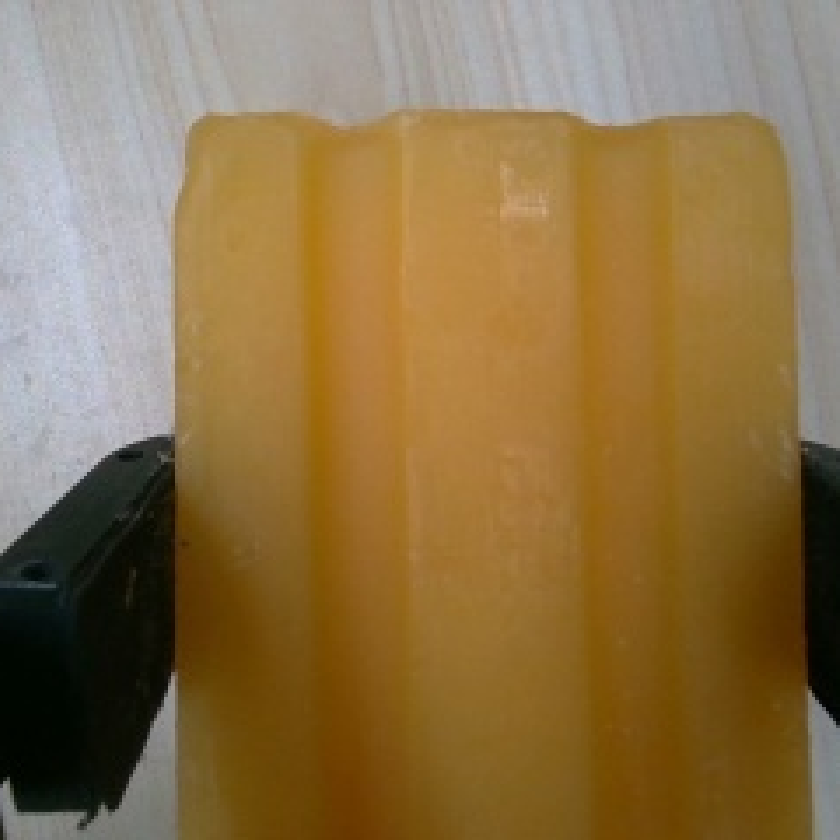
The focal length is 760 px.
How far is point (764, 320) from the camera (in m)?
0.08
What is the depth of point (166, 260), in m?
0.17
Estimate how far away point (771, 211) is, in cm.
7.9
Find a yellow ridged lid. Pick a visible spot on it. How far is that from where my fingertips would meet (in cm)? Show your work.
Where the fingertips would meet: at (461, 463), depth ≈ 11.2 cm
Yellow ridged lid: at (495, 488), depth ≈ 7.6 cm
Ahead = object depth - fingertip depth = 7.6 - 11.2 = -3.6 cm
Right of the fingertips ≈ 0.1 cm
Down from the fingertips ≈ 0.0 cm
Total distance = √(ahead² + right² + down²) = √((-3.6)² + 0.1² + 0.0²) = 3.6 cm
